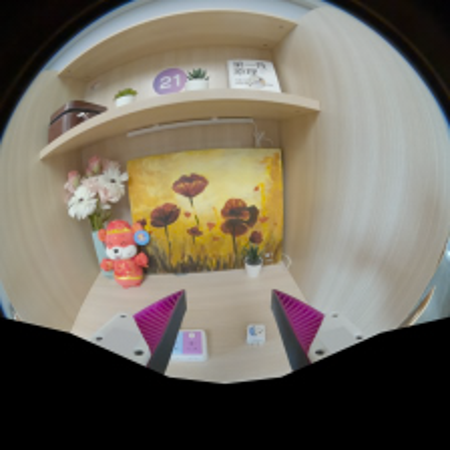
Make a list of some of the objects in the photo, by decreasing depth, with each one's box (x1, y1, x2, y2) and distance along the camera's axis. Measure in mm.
small potted plant: [243, 231, 263, 277], 552 mm
poppy flower painting: [127, 149, 283, 273], 536 mm
red plush toy: [98, 221, 149, 287], 489 mm
light blue vase: [92, 231, 115, 279], 482 mm
flower bouquet: [64, 157, 129, 263], 401 mm
small white box: [247, 323, 265, 346], 342 mm
white and purple box: [171, 329, 207, 362], 311 mm
small potted plant: [185, 68, 209, 90], 288 mm
small potted plant: [115, 88, 137, 106], 286 mm

